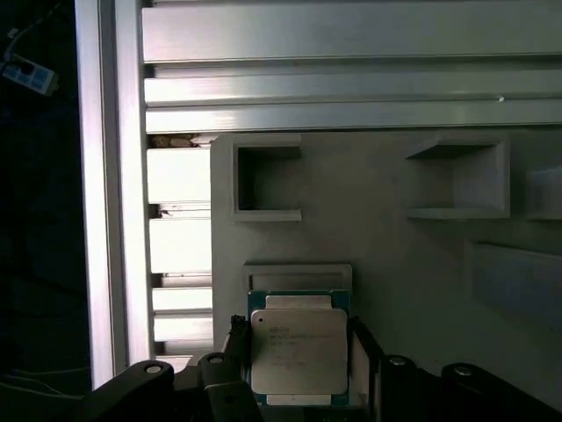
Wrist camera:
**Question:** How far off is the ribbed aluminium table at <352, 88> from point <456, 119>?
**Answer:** 2.4 inches

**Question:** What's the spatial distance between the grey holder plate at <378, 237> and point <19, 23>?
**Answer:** 50.8 inches

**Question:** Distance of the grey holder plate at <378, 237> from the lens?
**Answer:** 7.6 inches

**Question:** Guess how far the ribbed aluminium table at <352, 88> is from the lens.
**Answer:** 7.7 inches

